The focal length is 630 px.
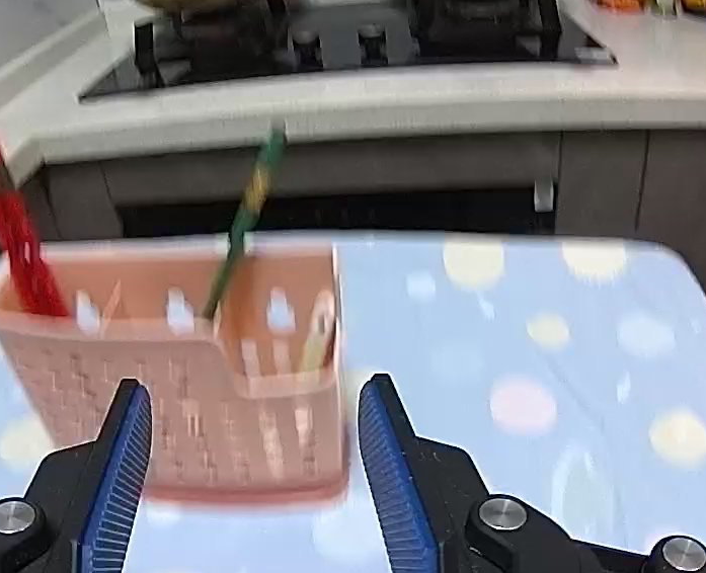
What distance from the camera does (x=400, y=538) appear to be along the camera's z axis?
3.46 inches

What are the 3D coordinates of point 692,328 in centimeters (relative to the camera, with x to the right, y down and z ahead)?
(27.5, 3.7, 45.3)

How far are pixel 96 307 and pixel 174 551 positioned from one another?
0.152 meters

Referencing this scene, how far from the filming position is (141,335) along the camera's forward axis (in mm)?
277

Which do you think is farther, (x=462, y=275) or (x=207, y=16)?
(x=207, y=16)

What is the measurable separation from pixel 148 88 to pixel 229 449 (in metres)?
0.638

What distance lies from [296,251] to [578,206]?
0.570m

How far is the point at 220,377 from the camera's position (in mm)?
293

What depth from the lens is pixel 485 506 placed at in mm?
82

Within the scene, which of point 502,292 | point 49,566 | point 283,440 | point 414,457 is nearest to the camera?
point 49,566

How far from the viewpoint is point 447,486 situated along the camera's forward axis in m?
0.089

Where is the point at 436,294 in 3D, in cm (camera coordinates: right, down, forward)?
(6.8, 0.7, 50.8)

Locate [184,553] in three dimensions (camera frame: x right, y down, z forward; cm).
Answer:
(-9.2, 15.7, 33.3)

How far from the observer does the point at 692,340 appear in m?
0.442

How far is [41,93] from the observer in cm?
88.1

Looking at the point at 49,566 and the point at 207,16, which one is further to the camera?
the point at 207,16

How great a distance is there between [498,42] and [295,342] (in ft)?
2.148

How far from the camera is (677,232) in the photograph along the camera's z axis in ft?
2.608

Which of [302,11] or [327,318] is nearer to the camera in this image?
[327,318]

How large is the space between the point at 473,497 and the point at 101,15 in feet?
4.433

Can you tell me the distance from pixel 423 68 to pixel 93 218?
19.52 inches

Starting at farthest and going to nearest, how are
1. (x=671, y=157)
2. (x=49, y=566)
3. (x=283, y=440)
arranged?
(x=671, y=157) → (x=283, y=440) → (x=49, y=566)

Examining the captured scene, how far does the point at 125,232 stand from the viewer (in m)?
0.837
